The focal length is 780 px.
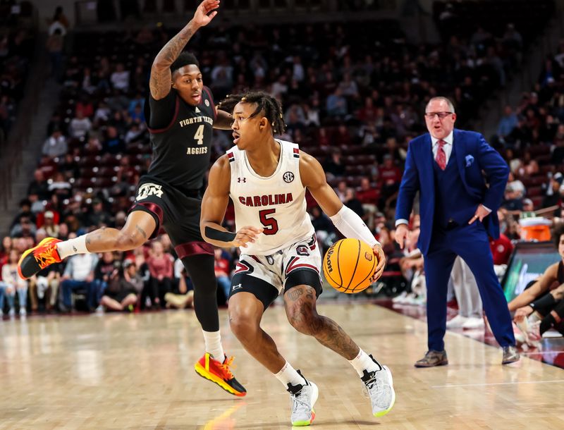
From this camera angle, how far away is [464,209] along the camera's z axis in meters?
6.41

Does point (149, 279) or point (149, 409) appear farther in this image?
point (149, 279)

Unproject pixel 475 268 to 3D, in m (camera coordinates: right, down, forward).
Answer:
(1.59, 0.44, 6.40)

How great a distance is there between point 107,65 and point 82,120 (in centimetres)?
283

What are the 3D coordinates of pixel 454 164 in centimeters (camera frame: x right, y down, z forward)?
(143, -42, 646)

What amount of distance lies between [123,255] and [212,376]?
10033 millimetres

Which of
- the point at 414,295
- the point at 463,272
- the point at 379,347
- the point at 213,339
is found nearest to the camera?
the point at 213,339

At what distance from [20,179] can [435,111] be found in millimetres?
15977

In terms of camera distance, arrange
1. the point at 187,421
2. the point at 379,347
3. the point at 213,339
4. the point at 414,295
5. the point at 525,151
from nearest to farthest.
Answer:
the point at 187,421 → the point at 213,339 → the point at 379,347 → the point at 414,295 → the point at 525,151

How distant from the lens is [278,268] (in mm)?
4730

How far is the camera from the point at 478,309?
9.41 metres

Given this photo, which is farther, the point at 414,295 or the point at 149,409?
the point at 414,295

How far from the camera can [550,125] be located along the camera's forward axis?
17.1 meters

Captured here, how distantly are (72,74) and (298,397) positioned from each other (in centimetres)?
1948

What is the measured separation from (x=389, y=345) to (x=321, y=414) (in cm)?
329

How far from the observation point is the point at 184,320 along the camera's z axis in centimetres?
1195

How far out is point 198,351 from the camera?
805cm

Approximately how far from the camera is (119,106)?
20641mm

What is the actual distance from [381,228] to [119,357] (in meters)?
7.68

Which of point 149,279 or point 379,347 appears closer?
point 379,347

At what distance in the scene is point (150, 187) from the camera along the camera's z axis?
561cm

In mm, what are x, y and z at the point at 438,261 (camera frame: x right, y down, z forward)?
(1312, 386, 6512)

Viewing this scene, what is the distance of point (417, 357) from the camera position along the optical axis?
23.3 ft
